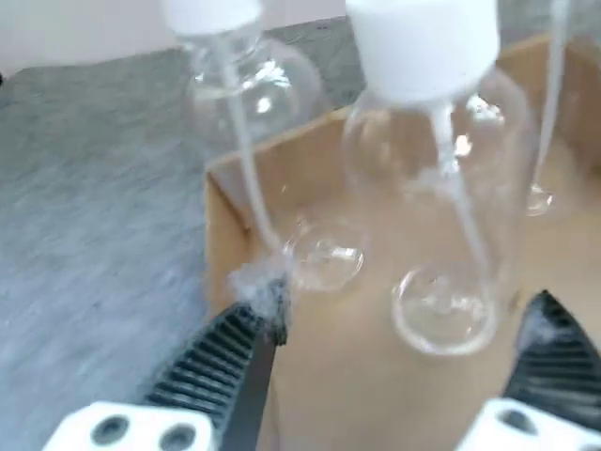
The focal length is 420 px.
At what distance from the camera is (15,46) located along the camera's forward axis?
37.3 centimetres

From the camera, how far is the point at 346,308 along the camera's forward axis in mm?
162

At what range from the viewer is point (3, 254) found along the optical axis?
0.817 ft

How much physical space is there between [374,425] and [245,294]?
0.217 ft

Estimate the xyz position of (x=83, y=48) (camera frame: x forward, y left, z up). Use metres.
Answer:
(0.360, 0.184, 0.150)

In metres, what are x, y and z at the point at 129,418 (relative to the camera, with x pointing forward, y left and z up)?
(0.075, 0.030, -0.034)

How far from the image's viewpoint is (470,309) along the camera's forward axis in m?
0.148

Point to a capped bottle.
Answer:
[441,188]

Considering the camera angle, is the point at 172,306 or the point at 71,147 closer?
the point at 172,306

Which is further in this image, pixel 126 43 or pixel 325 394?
pixel 126 43

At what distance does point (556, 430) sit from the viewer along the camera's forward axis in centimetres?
6.3

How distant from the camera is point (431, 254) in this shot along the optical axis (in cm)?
16.4

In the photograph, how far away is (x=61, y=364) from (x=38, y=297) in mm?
47

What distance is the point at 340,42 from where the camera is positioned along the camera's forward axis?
10.70 inches

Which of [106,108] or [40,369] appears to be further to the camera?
[106,108]

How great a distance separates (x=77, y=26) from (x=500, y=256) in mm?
359

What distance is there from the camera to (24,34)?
0.360 meters

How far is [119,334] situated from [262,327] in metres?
0.111
